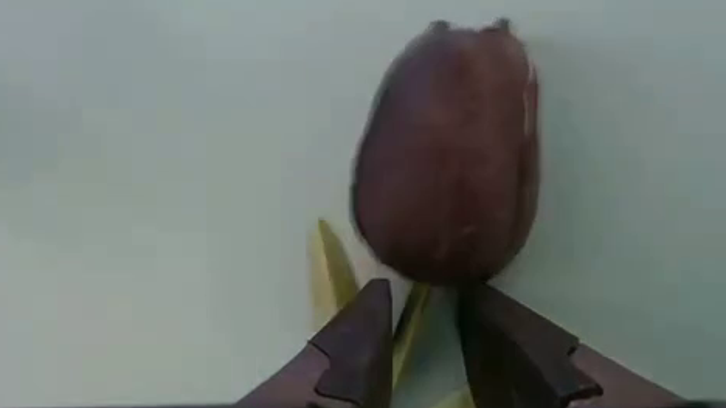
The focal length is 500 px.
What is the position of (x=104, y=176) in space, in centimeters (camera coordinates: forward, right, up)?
(18.1, -9.0, 1.0)

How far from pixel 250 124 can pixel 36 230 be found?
0.419ft

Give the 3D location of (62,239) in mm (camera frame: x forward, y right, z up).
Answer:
(199, -115, -14)

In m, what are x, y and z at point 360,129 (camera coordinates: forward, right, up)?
(0.120, 0.000, 0.018)

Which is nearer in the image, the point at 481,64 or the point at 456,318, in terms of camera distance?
the point at 481,64

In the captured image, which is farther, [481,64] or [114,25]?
[114,25]

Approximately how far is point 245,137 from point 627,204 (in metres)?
0.098

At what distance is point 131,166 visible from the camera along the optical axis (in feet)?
0.565

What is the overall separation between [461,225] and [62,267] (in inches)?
6.96

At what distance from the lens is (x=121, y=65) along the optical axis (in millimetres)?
171

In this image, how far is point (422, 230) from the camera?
0.292 ft

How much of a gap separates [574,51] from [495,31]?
0.053 feet

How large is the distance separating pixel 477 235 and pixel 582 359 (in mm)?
27

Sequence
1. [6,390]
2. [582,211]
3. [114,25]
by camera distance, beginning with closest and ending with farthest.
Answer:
[582,211]
[114,25]
[6,390]

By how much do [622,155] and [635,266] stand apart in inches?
0.80

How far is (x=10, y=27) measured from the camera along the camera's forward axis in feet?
0.690

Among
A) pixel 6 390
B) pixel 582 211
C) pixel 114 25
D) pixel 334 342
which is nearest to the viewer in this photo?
pixel 334 342

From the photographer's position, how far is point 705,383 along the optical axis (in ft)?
0.278

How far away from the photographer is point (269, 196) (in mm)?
138

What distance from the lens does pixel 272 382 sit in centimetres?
6.4

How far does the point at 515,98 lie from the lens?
8.7 centimetres

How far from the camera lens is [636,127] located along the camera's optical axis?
8.8 cm

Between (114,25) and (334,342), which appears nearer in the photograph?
(334,342)
